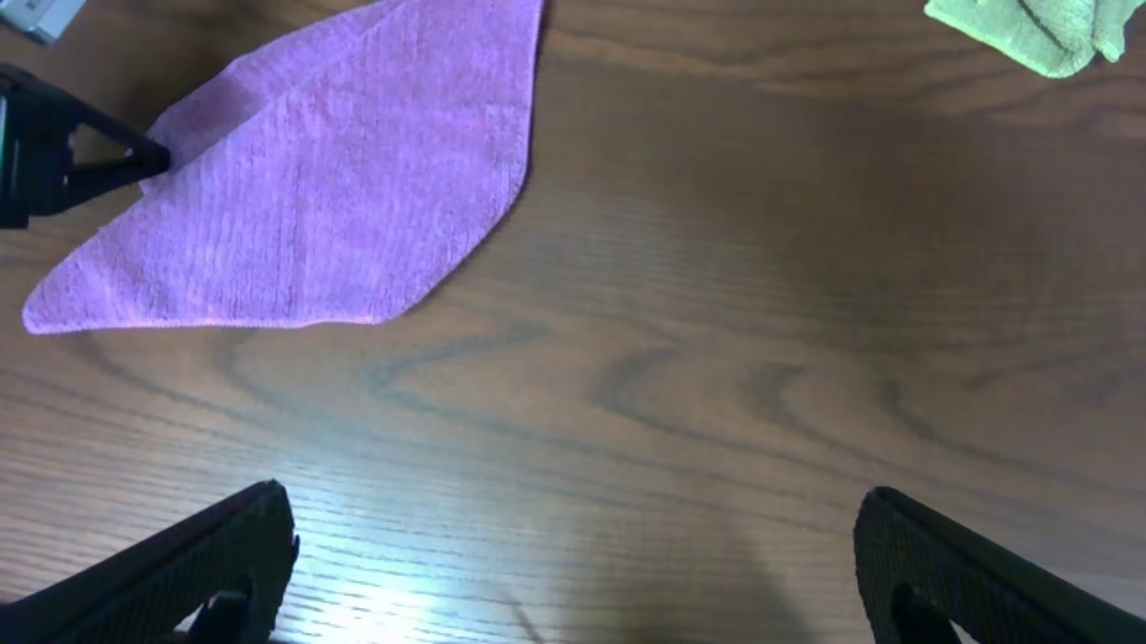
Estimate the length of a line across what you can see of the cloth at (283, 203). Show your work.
Real span ≈ 19.1 cm
Edges: (280, 40), (286, 326)
Apparent span = √((286 − 280)² + (326 − 40)²) = 286 px
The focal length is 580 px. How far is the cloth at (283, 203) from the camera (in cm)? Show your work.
Distance = focal length × real span / apparent span = 580 × 19.1 / 286 = 38.7 cm
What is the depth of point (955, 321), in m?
0.36
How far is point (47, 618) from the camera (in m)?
0.06
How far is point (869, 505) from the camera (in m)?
0.09
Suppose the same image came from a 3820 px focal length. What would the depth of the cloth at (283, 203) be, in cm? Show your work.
Distance = focal length × real span / apparent span = 3820 × 19.1 / 286 = 255.1 cm
